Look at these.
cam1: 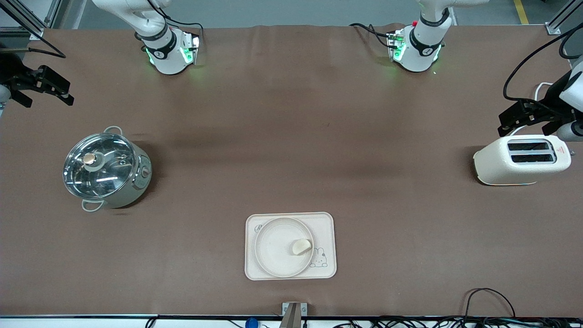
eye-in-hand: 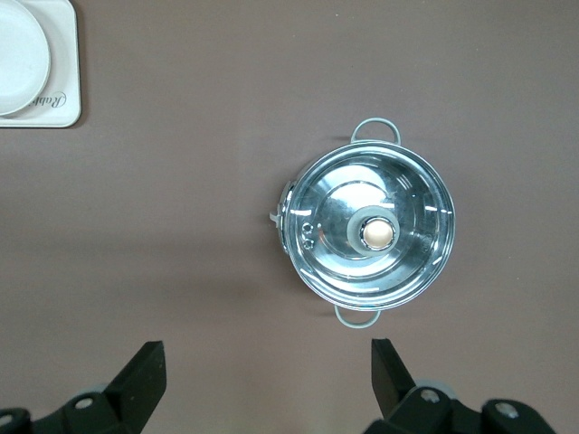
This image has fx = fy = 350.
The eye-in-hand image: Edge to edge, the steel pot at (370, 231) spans 243 millimetres.
